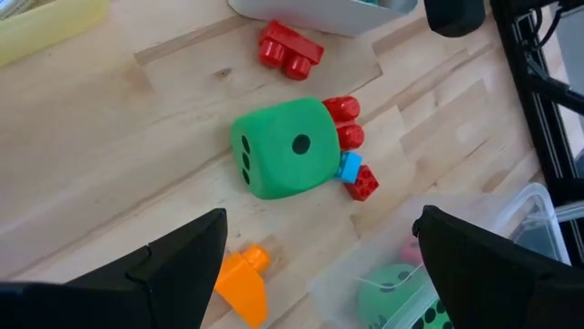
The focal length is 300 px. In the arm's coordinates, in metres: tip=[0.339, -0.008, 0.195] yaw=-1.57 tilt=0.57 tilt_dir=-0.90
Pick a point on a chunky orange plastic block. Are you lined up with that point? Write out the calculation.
Chunky orange plastic block: at (240, 288)
Where the gripper would land: (213, 185)
Error right in the image ≈ 0.018 m
Error up in the image ≈ -0.095 m
Image right, in the arm's axes = (cos(yaw), sin(yaw)) = (cos(-1.57), sin(-1.57)) = (0.001, -1.000)
Image up, in the arm's axes = (-sin(yaw), cos(yaw)) = (1.000, 0.001)
Move = error right · image right + error up · image up = 0.018 · (0.001, -1.000) + (-0.095) · (1.000, 0.001) = (-0.095, -0.018) m
Target = tip + move = (0.339, -0.008) + (-0.095, -0.018) = (0.244, -0.026) m
Distance to move = √((-0.095)² + (-0.018)²) = 0.097 m
Lined up (within 0.02 m)? 0.097 ≥ 0.02, so no
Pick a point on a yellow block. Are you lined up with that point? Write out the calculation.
Yellow block: at (37, 28)
Where the gripper would land: (213, 185)
Error right in the image ≈ -0.131 m
Error up in the image ≈ 0.121 m
Image right, in the arm's axes = (cos(yaw), sin(yaw)) = (cos(-1.57), sin(-1.57)) = (0.001, -1.000)
Image up, in the arm's axes = (-sin(yaw), cos(yaw)) = (1.000, 0.001)
Move = error right · image right + error up · image up = -0.131 · (0.001, -1.000) + 0.121 · (1.000, 0.001) = (0.121, 0.131) m
Target = tip + move = (0.339, -0.008) + (0.121, 0.131) = (0.460, 0.123) m
Distance to move = √(0.121² + 0.131²) = 0.178 m
Lined up (within 0.02 m)? 0.178 ≥ 0.02, so no
